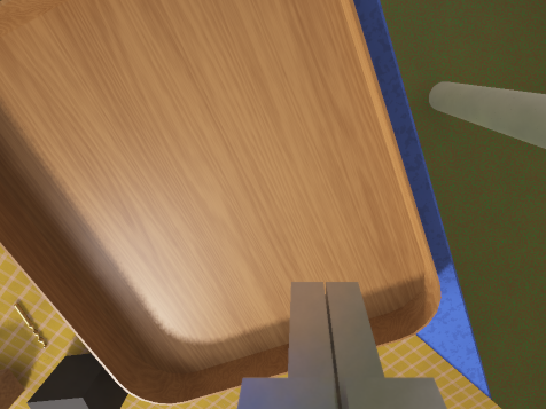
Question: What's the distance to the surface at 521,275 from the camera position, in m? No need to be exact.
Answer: 1.28 m.

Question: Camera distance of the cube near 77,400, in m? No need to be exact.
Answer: 0.29 m.

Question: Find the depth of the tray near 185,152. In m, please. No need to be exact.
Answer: 0.25 m.

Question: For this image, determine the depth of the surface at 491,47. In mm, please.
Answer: 1002 mm.

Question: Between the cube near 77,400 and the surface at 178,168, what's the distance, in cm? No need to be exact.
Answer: 21 cm.

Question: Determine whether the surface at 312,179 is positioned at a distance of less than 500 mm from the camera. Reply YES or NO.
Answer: YES.

